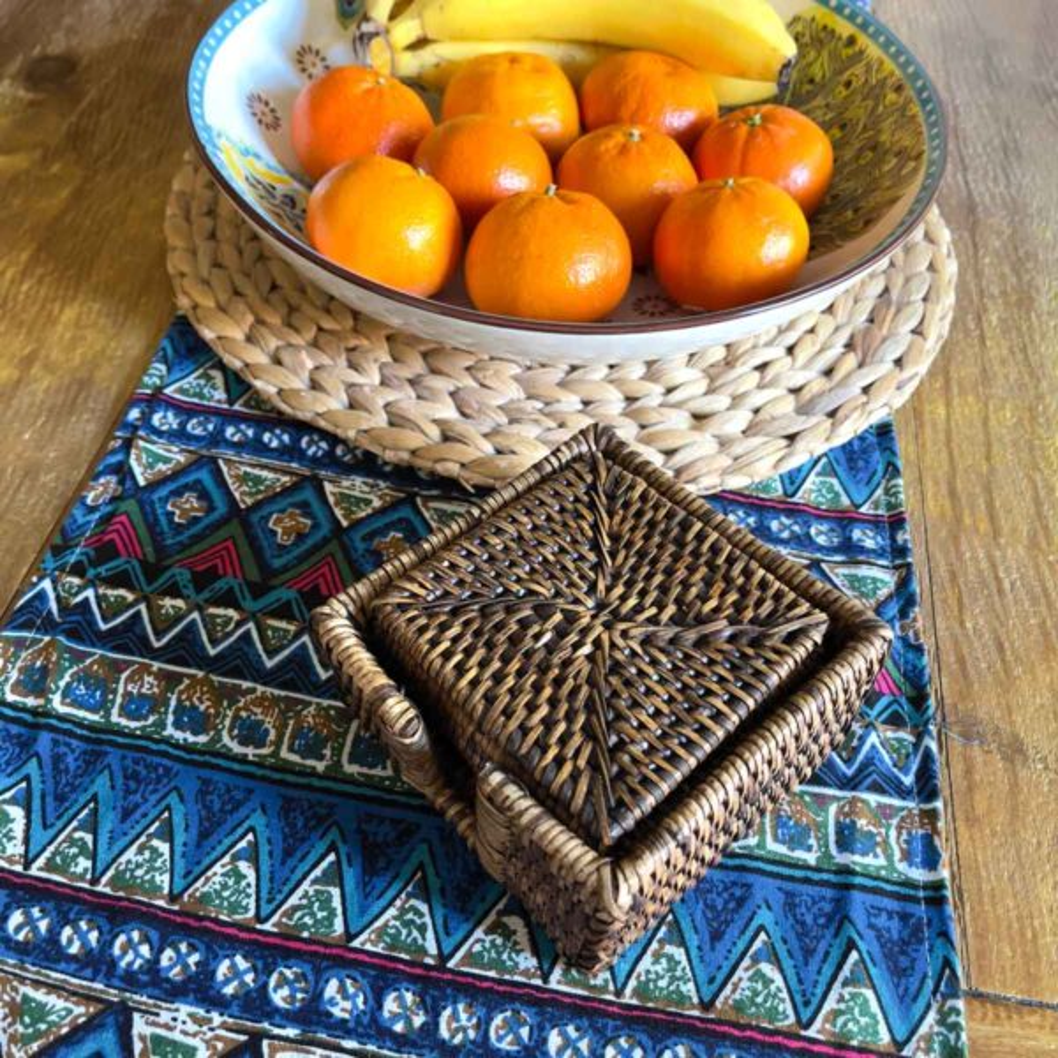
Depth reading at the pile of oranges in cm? 75.1cm
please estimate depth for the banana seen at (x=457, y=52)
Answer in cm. 82.1cm
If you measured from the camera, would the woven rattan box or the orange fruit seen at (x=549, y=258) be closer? the woven rattan box
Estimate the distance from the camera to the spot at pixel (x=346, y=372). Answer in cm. 73.5cm
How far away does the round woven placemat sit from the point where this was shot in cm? 72.6cm
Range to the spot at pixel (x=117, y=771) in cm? 62.5cm
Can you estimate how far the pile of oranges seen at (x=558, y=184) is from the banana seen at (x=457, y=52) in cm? 11.5cm
